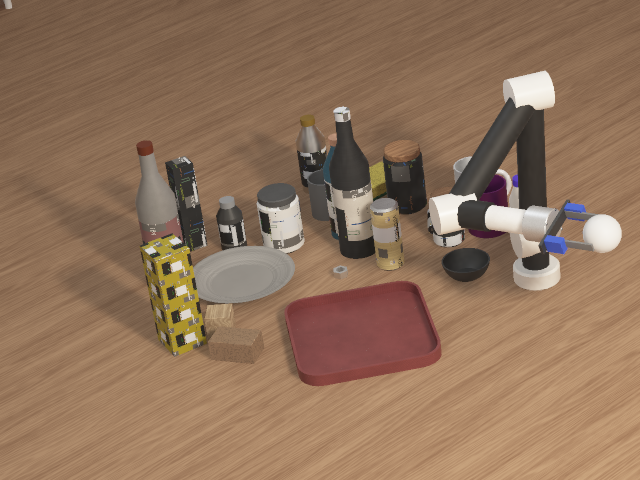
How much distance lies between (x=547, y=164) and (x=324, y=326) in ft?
2.32

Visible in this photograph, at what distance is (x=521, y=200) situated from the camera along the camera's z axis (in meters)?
3.12

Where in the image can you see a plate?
(242, 274)

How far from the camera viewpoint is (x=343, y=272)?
330.5 cm

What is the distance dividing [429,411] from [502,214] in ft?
1.15

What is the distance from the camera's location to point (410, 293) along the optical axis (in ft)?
10.60

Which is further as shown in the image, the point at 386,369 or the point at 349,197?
the point at 349,197

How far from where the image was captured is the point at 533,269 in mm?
3185

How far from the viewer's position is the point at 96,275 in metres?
3.44

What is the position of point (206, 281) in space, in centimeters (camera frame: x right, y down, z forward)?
(-21.8, 8.0, 334.9)

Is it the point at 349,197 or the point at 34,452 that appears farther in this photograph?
the point at 349,197

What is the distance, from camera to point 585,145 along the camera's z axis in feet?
11.99

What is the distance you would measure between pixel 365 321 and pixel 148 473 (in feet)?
1.75

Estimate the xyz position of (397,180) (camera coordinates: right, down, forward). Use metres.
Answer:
(0.153, -0.118, 3.452)

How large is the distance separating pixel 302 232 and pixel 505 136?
595 mm

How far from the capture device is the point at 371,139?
3.80 metres

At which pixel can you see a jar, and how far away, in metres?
(405, 175), 3.444 metres

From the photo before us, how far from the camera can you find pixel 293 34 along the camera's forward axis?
14.292 feet

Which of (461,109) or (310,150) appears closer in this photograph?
(310,150)
